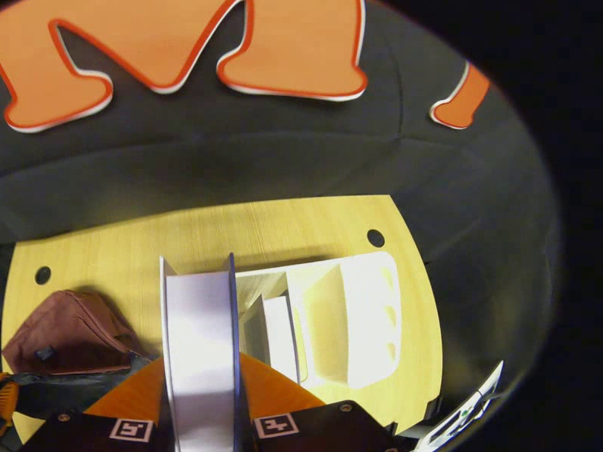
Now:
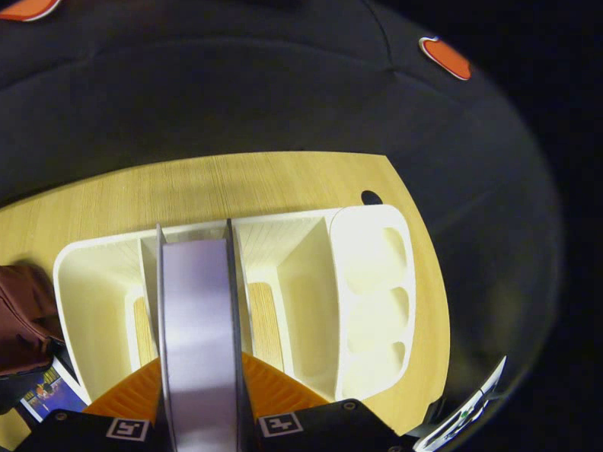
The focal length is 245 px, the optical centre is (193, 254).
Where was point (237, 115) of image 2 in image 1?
[277, 179]
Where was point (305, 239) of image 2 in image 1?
[323, 271]
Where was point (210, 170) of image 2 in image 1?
[247, 214]
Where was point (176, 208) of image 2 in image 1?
[222, 246]
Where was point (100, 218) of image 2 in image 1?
[159, 253]
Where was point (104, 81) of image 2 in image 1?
[190, 156]
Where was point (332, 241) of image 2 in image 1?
[342, 272]
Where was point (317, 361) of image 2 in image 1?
[331, 364]
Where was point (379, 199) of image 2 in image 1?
[381, 236]
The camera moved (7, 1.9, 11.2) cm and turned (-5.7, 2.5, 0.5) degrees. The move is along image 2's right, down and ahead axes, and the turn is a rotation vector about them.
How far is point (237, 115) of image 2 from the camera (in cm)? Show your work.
In image 1: (277, 179)
Lens distortion: too large to triangulate
Depth by eye ≈ 27.3 cm
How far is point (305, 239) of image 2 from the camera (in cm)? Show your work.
In image 1: (323, 271)
Lens distortion: too large to triangulate
Depth by eye ≈ 24.1 cm
